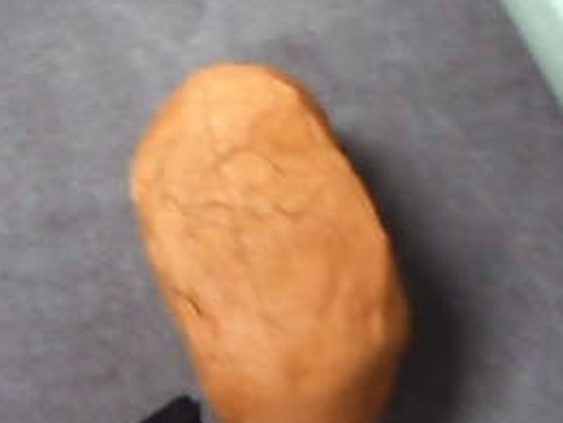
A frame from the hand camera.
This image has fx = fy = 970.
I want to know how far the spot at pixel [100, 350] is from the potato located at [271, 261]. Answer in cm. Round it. 6 centimeters
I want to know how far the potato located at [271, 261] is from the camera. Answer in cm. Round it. 20 centimeters
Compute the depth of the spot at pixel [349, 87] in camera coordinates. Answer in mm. 273 millimeters
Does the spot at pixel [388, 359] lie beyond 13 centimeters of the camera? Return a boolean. true
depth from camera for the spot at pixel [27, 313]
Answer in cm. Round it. 25 centimeters
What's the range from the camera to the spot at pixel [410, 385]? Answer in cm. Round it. 23 centimeters
